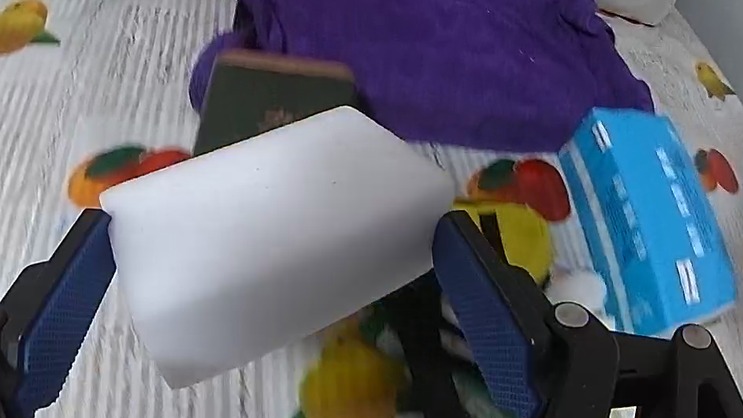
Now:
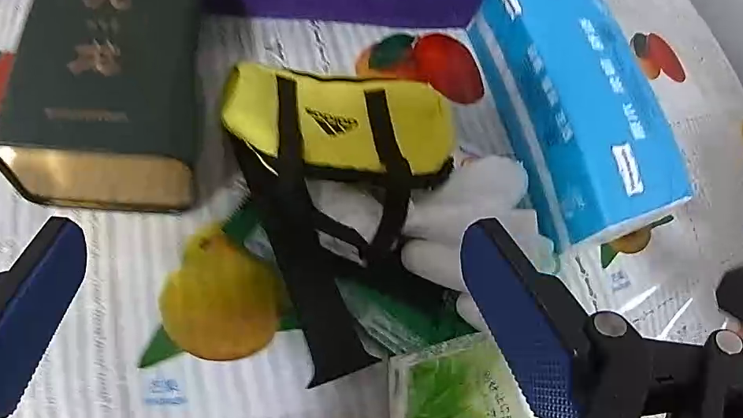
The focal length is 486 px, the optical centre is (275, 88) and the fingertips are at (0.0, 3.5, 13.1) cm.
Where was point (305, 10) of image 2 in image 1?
[424, 133]
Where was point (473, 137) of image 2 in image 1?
[562, 253]
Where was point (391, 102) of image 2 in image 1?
[501, 224]
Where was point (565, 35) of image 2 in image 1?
[644, 165]
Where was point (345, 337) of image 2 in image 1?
out of view
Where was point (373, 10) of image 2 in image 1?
[479, 134]
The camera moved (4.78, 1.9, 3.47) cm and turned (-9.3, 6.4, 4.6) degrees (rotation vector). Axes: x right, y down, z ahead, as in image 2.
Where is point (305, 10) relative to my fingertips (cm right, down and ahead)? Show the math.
Same point in image 1: (424, 133)
Lens distortion: too large to triangulate
Depth: about 28.0 cm
Right of the camera = (x - centre x) * depth / focal length = (305 - 275) * 28.0 / 486 = 1.7 cm
Down from the camera = (y - centre y) * depth / focal length = (10 - 88) * 28.0 / 486 = -4.5 cm
Offset = (right, down, depth) - fingertips = (1.7, -4.5, 28.0) - (0.0, 3.5, 13.1) = (1.7, -8.0, 14.9) cm
Is that point where the fingertips would close? no
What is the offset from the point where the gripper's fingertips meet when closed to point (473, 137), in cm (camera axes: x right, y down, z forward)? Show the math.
Same point in image 1: (562, 253)
Lens distortion: too large to triangulate
Depth: about 25.9 cm
Right of the camera: about 11.3 cm
Down from the camera: about 2.8 cm
Offset = (right, down, depth) - fingertips = (11.3, 2.8, 25.9) - (0.0, 3.5, 13.1) = (11.3, -0.7, 12.8) cm
Is that point where the fingertips would close? no
